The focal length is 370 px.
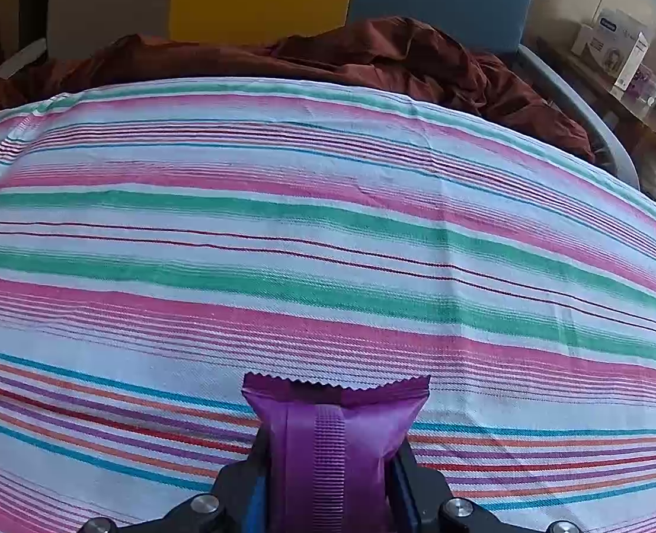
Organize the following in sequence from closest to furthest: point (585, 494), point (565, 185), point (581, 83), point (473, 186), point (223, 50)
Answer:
point (585, 494) → point (473, 186) → point (565, 185) → point (223, 50) → point (581, 83)

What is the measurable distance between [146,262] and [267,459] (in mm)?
105

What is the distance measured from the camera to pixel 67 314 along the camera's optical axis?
0.13 metres

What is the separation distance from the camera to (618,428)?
0.416ft

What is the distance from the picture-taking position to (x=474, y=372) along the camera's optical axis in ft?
0.45

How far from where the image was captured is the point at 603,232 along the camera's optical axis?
0.727 feet

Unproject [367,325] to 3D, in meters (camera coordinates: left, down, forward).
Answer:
(-0.016, 0.023, 0.144)

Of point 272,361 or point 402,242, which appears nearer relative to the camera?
point 272,361

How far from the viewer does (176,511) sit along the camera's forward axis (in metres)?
0.07

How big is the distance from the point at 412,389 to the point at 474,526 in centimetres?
4.9

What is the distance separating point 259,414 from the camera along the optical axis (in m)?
0.10

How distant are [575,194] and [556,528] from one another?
0.885 ft

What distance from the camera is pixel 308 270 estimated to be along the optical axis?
15.7cm

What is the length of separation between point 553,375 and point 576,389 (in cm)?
1.6

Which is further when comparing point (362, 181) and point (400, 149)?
point (400, 149)

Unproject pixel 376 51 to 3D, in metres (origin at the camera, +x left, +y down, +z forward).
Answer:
(-0.054, -0.252, 0.368)

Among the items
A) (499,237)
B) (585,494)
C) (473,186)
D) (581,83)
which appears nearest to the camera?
(585,494)

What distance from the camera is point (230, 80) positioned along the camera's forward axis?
269 mm

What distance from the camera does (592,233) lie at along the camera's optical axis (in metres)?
0.22

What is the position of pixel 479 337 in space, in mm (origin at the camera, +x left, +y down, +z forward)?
(-67, 29, 148)

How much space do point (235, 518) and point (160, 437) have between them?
0.06m

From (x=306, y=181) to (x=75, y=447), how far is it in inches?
6.51
